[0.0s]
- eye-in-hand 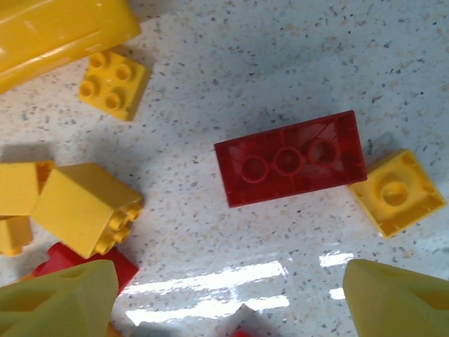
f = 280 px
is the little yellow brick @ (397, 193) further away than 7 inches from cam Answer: Nope
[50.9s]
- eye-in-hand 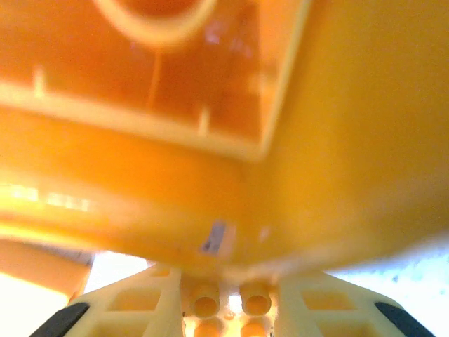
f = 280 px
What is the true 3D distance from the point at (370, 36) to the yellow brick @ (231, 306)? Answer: Roughly 3.7 inches.
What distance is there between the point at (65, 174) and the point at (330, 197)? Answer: Straight line: 3.3 inches.
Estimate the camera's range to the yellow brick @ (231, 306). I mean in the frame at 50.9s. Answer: The camera is 3.5 inches from the yellow brick @ (231, 306).
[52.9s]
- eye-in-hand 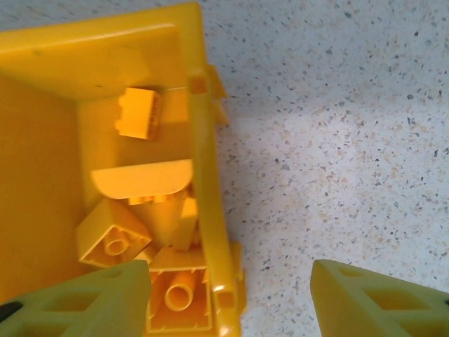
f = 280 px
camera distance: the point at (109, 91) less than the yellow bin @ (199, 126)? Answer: Nope
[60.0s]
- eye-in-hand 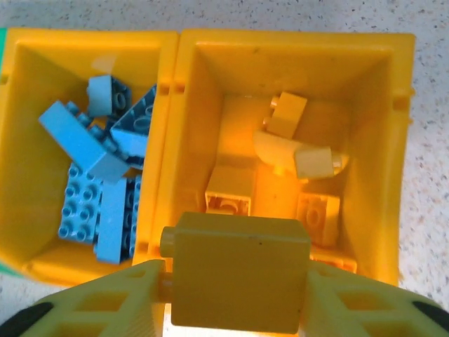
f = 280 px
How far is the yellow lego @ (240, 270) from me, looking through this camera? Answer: Depth: 3.0 inches.
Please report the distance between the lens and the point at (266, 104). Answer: The camera is 8.5 inches from the point at (266, 104).
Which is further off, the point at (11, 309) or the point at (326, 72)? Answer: Looks like the point at (11, 309).
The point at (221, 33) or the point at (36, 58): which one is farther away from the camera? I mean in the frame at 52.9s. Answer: The farther one is the point at (221, 33).
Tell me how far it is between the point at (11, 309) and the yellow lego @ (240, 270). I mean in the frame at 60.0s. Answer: That's roughly 11.4 inches.
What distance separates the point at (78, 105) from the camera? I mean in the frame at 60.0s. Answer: Maybe 9.1 inches.
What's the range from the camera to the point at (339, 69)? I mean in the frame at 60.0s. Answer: I'd say 6.0 inches.
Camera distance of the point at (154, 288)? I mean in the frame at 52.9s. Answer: The point at (154, 288) sits about 5.4 inches away.
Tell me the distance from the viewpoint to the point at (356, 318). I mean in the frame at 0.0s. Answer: Somewhere near 3.4 inches.
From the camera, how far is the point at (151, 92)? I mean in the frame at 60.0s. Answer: That's 8.1 inches.
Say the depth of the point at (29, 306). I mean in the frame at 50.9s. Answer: Roughly 3.3 inches.
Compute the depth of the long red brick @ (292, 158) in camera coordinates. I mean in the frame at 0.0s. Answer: 5.1 inches.
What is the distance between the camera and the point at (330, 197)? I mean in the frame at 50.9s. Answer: I'd say 3.7 inches.
